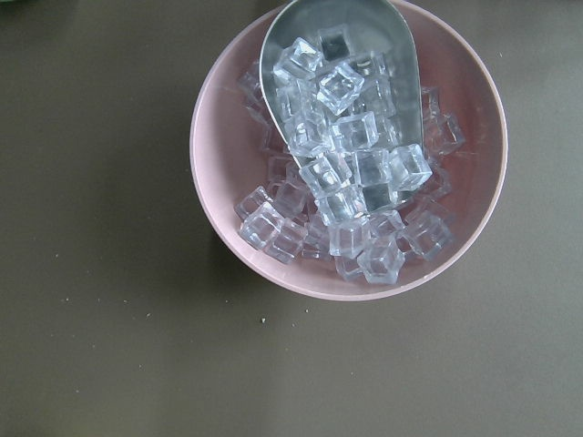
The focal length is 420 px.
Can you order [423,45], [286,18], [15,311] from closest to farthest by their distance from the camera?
[286,18], [423,45], [15,311]

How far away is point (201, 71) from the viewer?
1.235ft

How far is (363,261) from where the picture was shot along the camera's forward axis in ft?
0.905

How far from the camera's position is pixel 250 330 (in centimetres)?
35.3

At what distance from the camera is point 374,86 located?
0.277 m

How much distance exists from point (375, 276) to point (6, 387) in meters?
0.330

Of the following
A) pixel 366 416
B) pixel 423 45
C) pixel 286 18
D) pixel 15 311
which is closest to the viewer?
pixel 286 18

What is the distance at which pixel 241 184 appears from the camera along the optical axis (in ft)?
1.073

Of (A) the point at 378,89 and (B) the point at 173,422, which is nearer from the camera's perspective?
(A) the point at 378,89

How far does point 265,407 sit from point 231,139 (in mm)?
218

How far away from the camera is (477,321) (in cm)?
34.3

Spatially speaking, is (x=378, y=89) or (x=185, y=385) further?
(x=185, y=385)

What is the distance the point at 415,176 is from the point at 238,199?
128 mm

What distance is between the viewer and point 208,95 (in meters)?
0.279

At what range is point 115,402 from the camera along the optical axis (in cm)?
35.3

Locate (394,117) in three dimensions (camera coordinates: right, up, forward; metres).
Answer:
(0.069, 0.067, 0.283)

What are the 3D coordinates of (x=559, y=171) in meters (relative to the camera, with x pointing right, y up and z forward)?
(0.223, 0.038, 0.350)

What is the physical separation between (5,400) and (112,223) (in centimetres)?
17.6

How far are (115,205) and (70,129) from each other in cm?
8.2

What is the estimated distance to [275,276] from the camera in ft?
0.875

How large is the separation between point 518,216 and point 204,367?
29.0 cm

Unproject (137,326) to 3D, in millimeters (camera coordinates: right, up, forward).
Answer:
(-132, -93, 358)
